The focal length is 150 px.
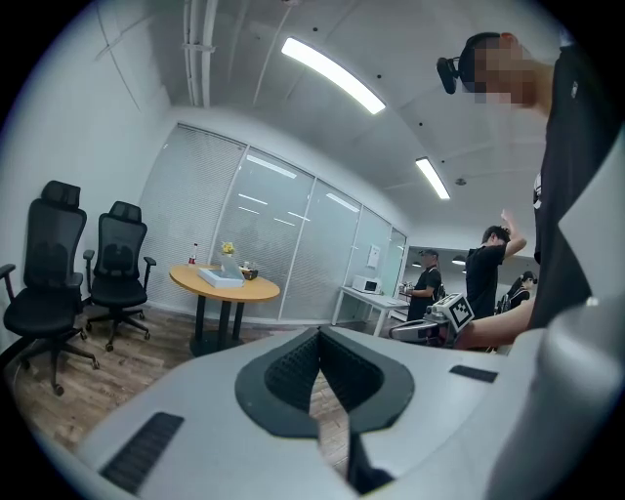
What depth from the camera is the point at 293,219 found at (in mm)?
2091

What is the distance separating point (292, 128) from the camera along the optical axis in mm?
1933

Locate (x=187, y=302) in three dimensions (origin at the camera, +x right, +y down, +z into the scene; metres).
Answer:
(-1.578, 0.643, 1.464)

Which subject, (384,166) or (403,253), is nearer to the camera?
(384,166)

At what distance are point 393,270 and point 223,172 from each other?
3.974 meters

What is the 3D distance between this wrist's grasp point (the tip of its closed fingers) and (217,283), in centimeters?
106.0

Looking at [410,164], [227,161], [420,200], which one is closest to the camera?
[227,161]

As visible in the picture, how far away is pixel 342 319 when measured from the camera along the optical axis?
105.07 inches

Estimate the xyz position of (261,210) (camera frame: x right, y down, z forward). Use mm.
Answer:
(-699, -544, 1864)

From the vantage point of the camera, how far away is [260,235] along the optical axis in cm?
189.0

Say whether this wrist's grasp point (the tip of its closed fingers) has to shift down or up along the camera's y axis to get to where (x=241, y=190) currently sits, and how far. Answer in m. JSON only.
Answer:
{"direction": "up", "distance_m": 0.836}

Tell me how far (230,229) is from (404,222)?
13.058 ft

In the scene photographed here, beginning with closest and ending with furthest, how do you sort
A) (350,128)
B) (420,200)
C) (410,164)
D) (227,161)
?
1. (227,161)
2. (350,128)
3. (410,164)
4. (420,200)

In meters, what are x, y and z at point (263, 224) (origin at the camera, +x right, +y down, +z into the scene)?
(-0.675, -0.363, 1.895)

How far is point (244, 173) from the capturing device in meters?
1.708

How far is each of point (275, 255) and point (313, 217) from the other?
2.703 ft

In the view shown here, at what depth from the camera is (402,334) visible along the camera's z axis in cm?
26.8

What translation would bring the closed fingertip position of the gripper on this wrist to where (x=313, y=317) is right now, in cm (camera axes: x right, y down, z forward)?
(-0.3, 109.6, 229.2)

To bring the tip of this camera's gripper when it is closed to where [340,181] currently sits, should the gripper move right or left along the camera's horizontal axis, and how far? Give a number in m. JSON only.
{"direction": "right", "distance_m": 0.464}

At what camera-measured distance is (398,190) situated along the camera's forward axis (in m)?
3.223

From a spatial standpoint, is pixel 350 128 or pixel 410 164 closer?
pixel 350 128

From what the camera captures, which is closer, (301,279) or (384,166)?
(301,279)

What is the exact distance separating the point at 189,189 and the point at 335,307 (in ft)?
9.421

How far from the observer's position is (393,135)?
196.0 centimetres

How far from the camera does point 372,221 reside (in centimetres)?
288.7

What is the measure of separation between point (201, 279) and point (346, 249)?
7.215 feet

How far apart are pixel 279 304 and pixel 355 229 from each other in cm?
186.7
